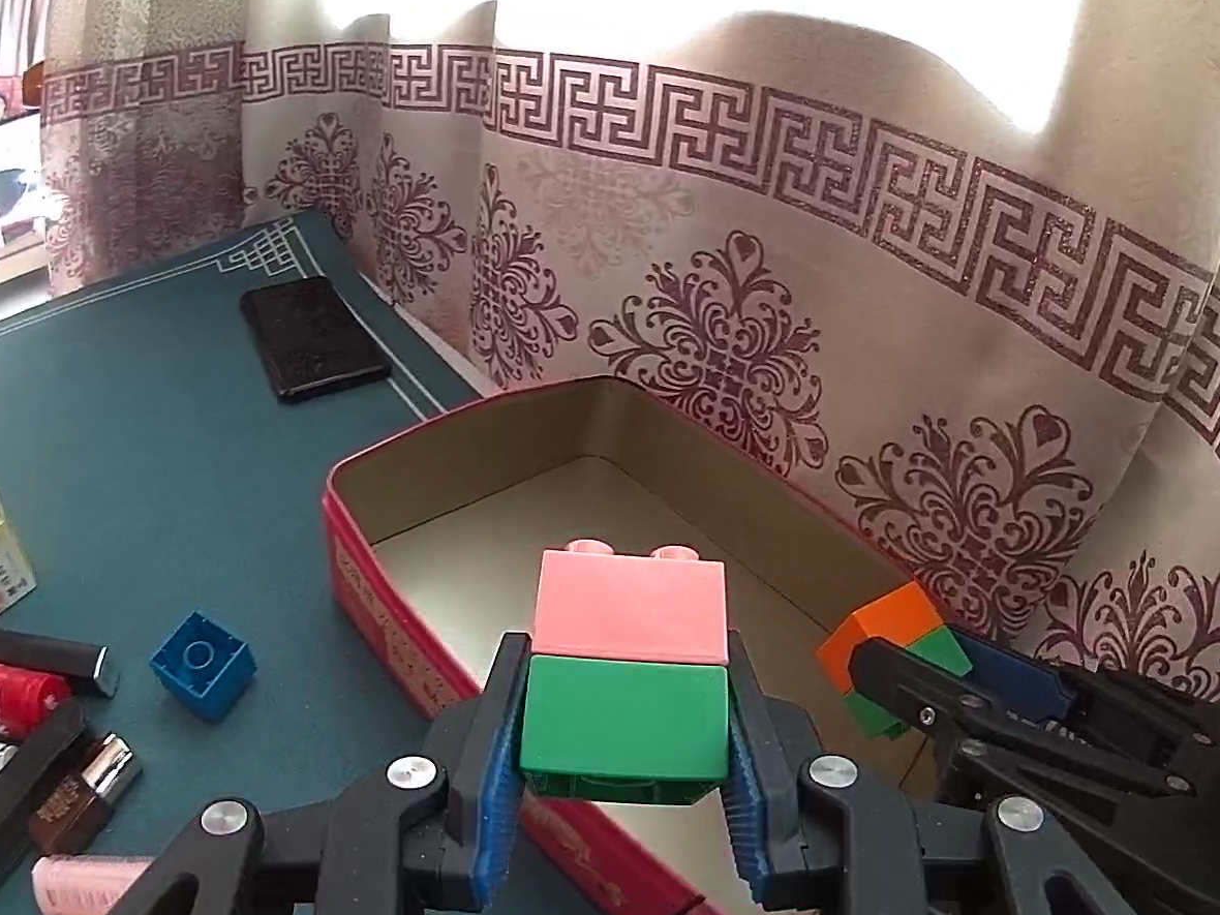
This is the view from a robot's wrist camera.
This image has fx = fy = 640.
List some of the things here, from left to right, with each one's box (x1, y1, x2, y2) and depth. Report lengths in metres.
blue toy block: [150, 612, 255, 723]; 0.207 m
black wallet: [240, 276, 390, 402]; 0.394 m
red toy block: [531, 541, 728, 666]; 0.103 m

